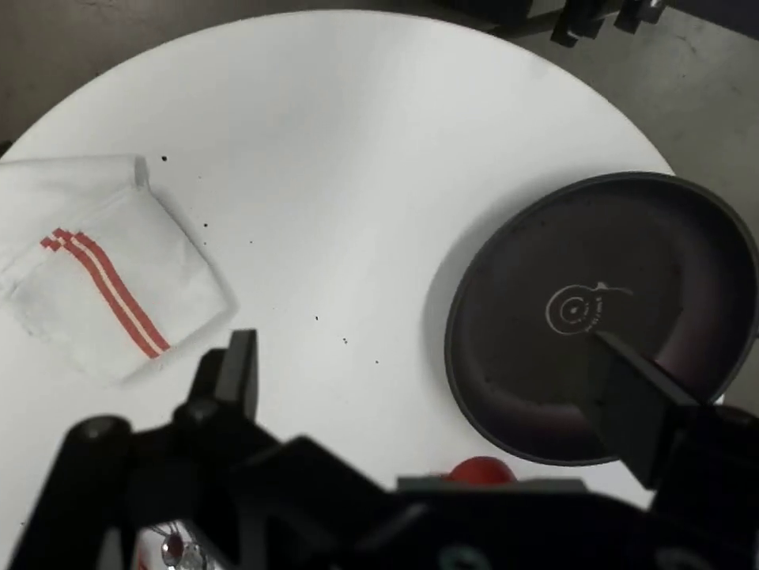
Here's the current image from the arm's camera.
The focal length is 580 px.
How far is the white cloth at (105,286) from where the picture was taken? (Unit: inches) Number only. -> 21.8
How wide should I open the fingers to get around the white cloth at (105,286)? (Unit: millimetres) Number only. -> 180
